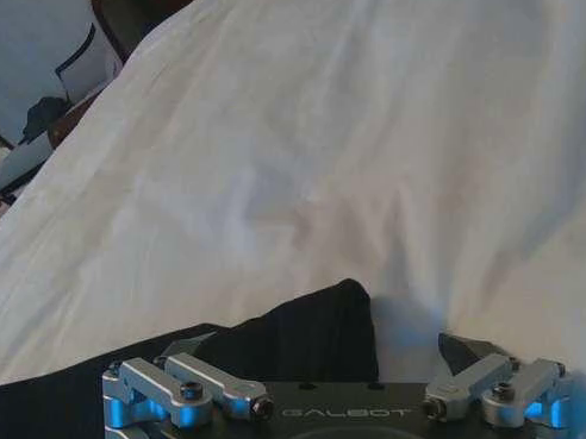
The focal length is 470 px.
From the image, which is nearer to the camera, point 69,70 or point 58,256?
point 58,256

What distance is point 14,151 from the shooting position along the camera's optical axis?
346.1cm

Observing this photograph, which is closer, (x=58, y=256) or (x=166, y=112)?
(x=58, y=256)

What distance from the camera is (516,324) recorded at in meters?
0.166

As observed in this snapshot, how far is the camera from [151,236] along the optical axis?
39.4 centimetres

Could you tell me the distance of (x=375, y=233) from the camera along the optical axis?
0.827 ft

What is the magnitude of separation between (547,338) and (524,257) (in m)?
0.038

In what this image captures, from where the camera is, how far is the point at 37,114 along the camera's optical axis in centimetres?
356.5

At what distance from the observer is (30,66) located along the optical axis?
365.8cm

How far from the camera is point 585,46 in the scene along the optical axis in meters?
0.244

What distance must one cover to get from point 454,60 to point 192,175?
0.789 ft

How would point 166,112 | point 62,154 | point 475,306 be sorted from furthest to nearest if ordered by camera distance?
1. point 62,154
2. point 166,112
3. point 475,306

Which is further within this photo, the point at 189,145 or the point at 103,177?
the point at 103,177

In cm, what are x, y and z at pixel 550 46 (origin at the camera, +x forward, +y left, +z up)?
(25.8, -14.4, 9.7)

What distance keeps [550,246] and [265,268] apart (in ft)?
0.539

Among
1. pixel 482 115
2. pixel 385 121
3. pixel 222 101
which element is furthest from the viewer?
pixel 222 101

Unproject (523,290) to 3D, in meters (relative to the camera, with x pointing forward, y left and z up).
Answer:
(0.173, -0.087, -0.027)

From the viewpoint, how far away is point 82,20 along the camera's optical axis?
11.158ft

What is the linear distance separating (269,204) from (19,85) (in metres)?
4.191

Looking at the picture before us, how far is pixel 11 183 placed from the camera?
344.8 cm

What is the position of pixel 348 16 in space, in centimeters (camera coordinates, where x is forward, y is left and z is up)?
(46.7, -5.5, 20.2)

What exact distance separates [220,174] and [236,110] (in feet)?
0.348
